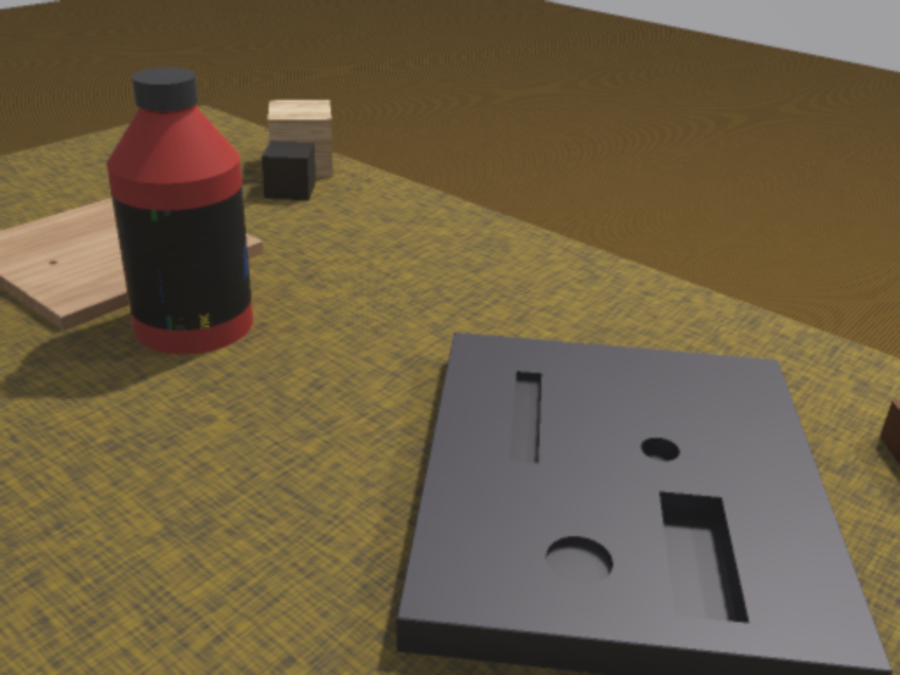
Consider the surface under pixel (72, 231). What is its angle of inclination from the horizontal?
0 degrees
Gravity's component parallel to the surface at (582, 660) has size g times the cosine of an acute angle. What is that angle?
0 degrees
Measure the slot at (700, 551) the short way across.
2.6 centimeters
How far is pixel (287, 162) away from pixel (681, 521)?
40.4 centimeters
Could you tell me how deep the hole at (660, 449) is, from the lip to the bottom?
0.8 centimeters
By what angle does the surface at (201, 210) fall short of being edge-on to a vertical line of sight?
1 degree
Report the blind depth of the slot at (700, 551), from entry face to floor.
1.3 centimeters
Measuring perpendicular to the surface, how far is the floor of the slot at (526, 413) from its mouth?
0.5 centimeters
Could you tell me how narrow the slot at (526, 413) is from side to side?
1.3 centimeters
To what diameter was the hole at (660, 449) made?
1.7 centimeters
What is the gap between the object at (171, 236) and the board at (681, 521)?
11.7 centimeters
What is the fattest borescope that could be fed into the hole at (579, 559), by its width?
2.6 centimeters
